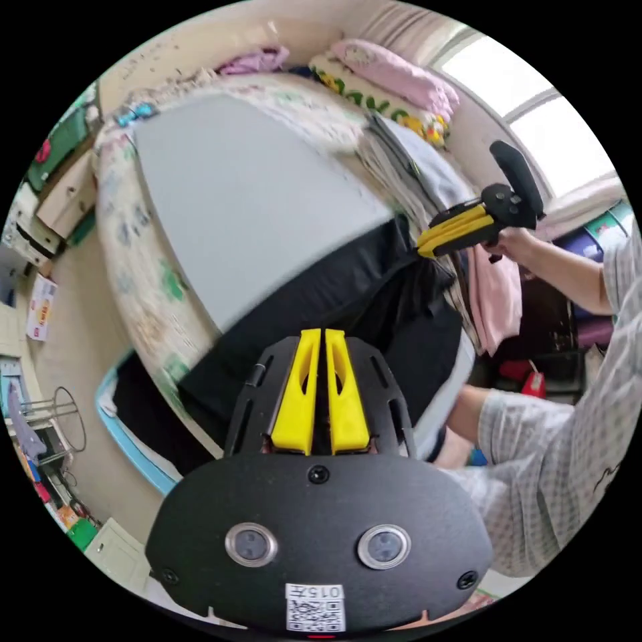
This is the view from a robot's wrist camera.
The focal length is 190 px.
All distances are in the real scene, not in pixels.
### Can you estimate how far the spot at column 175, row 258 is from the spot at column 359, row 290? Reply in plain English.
Just about 39.3 cm.

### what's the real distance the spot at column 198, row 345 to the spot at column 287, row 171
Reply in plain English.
Somewhere around 47.0 cm.

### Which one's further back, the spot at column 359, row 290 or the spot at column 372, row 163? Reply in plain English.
The spot at column 372, row 163, by depth.

